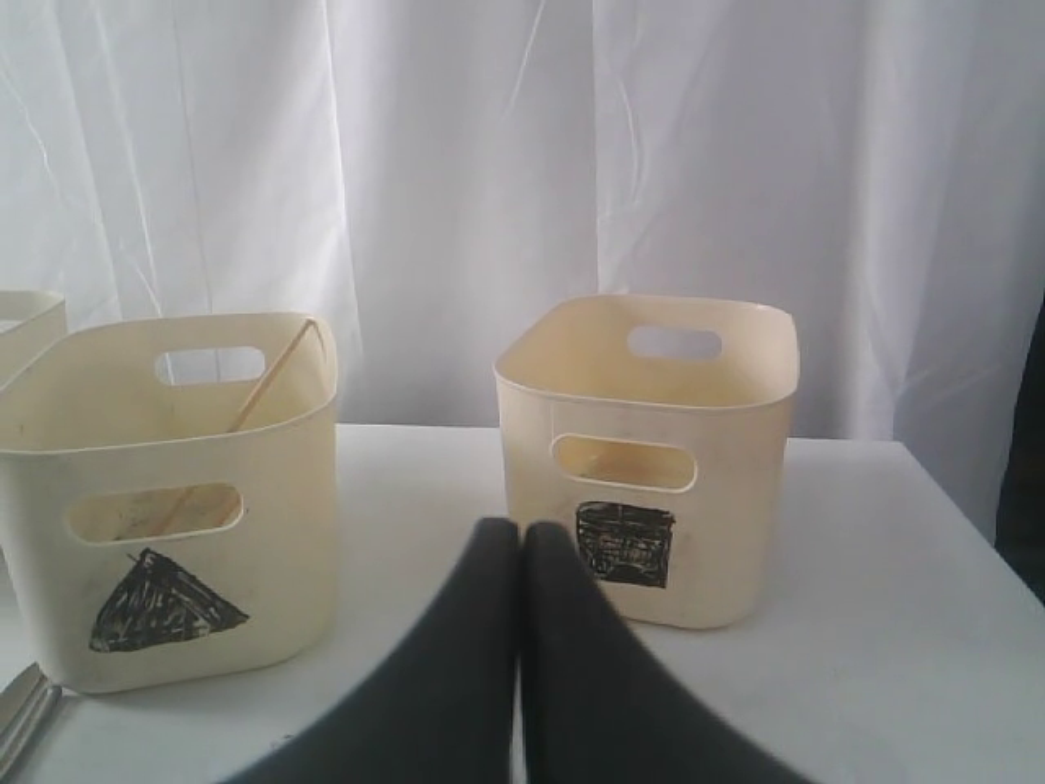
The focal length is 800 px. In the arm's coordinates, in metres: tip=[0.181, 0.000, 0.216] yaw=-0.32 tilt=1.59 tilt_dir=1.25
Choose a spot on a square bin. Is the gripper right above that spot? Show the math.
Square bin: at (653, 443)
Going straight down, the gripper lands: below the image
Offset right in the image ≈ 0.069 m
Offset up in the image ≈ 0.290 m
Image right, in the arm's axes = (cos(yaw), sin(yaw)) = (cos(-0.32), sin(-0.32)) = (0.949, -0.315)
Image up, in the arm's axes = (-sin(yaw), cos(yaw)) = (0.315, 0.949)
Move = offset right × image right + offset up × image up = 0.069 × (0.949, -0.315) + 0.290 × (0.315, 0.949) = (0.157, 0.253) m
New position = tip + move = (0.181, 0.000) + (0.157, 0.253) = (0.338, 0.253) m
Length of the move = √(0.157² + 0.253²) = 0.298 m
Lined up (within 0.02 m)? 0.298 ≥ 0.02, so no
